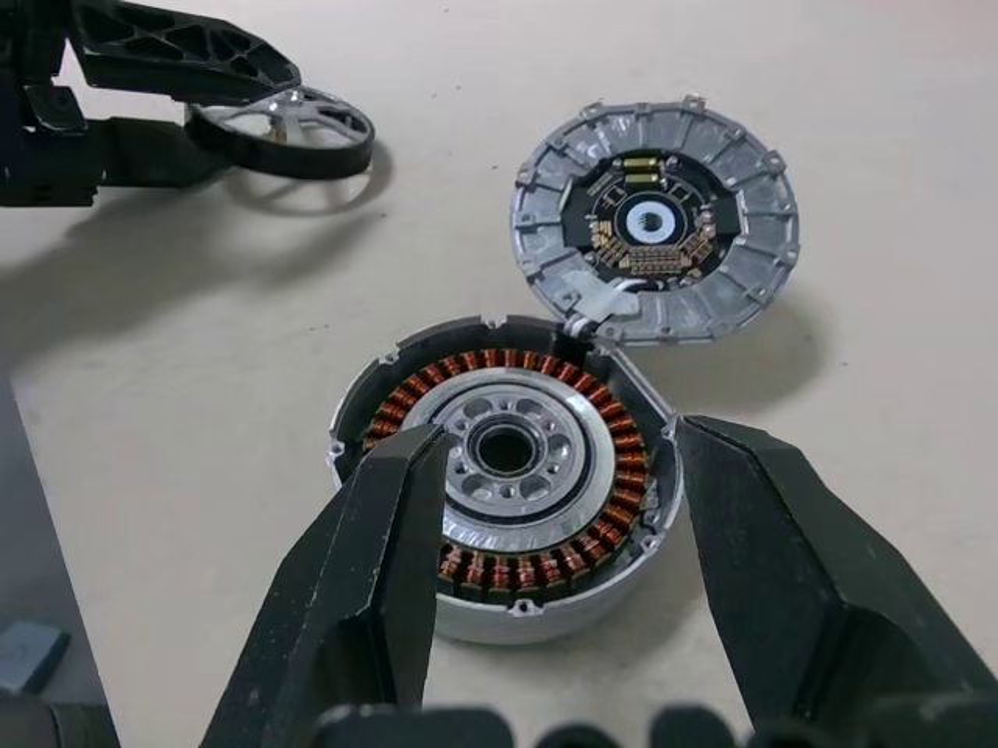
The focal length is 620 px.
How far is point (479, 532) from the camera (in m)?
0.151
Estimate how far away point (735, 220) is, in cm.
20.1
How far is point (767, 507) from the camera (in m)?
0.076
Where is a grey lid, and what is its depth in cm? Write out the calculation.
Position in the image: (725, 296)
Endpoints: (514, 234), (796, 210)
Size in the image = sqrt((796 - 514)^2 + (234 - 210)^2) = 283 px
True size ≈ 9.2 cm
Distance from the camera = focal length * true size / size in the image = 620 * 9.2 / 283 = 20.2 cm
